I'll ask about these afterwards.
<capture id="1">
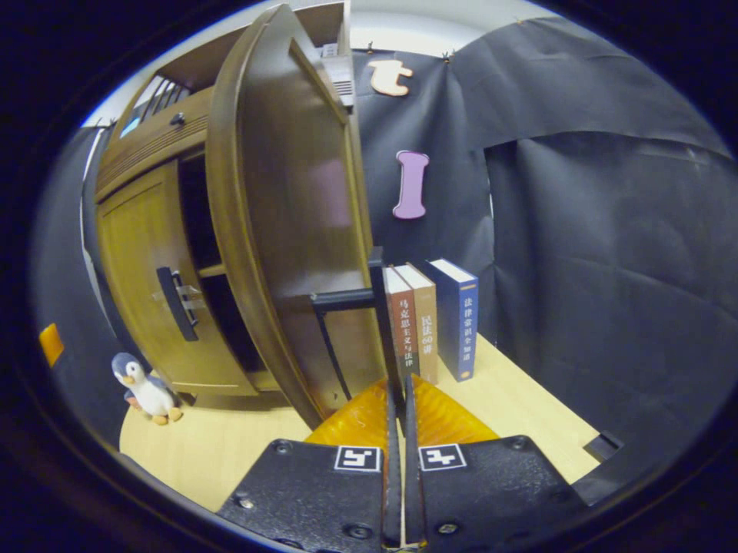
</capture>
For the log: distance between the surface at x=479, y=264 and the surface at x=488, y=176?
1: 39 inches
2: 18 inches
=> 2
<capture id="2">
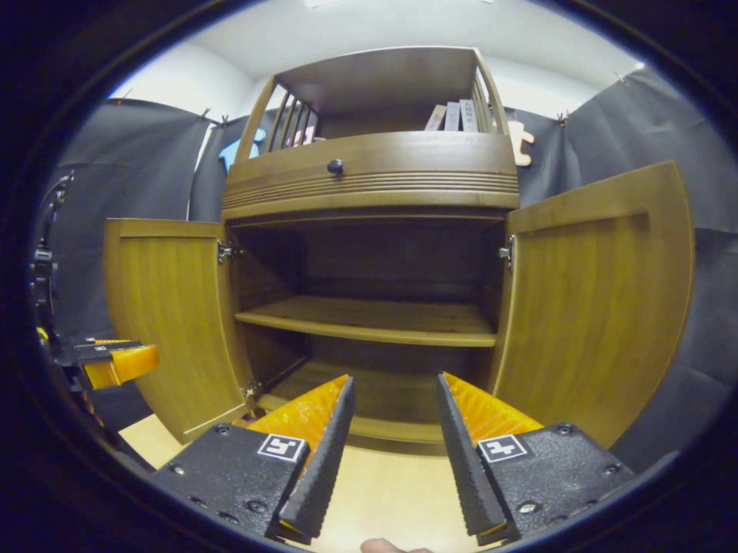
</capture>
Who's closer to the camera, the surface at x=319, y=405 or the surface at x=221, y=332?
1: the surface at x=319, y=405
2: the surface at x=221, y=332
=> 1
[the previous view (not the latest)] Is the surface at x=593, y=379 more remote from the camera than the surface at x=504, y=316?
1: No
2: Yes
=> 1
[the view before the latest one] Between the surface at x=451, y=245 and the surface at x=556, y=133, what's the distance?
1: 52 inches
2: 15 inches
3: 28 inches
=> 3
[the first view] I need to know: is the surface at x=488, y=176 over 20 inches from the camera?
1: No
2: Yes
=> 2
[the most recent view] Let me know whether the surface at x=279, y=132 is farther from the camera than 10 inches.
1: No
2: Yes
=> 2
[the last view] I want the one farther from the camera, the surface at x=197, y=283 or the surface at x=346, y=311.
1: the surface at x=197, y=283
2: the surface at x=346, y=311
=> 2
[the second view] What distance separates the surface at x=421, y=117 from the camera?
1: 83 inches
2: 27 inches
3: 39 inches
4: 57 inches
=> 2
